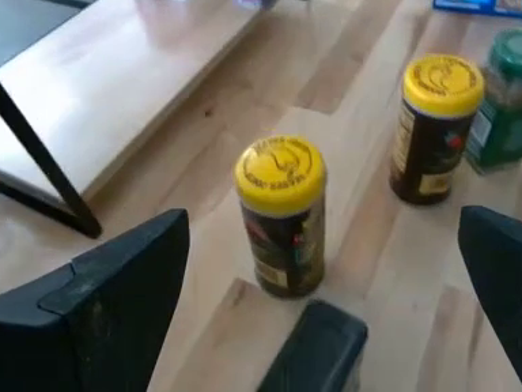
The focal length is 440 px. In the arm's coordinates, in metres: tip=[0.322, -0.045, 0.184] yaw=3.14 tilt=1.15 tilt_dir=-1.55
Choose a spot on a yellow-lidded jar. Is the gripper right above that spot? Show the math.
Yellow-lidded jar: at (279, 215)
Spot straight below the gripper: (316, 384)
Gap right in the image ~ -0.015 m
Gap up in the image ~ 0.075 m
Image right, in the arm's axes = (cos(yaw), sin(yaw)) = (cos(3.14), sin(3.14)) = (-1.000, 0.002)
Image up, in the arm's axes = (-sin(yaw), cos(yaw)) = (-0.002, -1.000)
Move = gap right * image right + gap up * image up = -0.015 * (-1.000, 0.002) + 0.075 * (-0.002, -1.000) = (0.015, -0.075) m
Target = tip + move = (0.322, -0.045) + (0.015, -0.075) = (0.337, -0.120) m
Distance to move = sqrt(0.015**2 + (-0.075)**2) = 0.076 m
Lined up (within 0.02 m)? 0.076 >= 0.02, so no
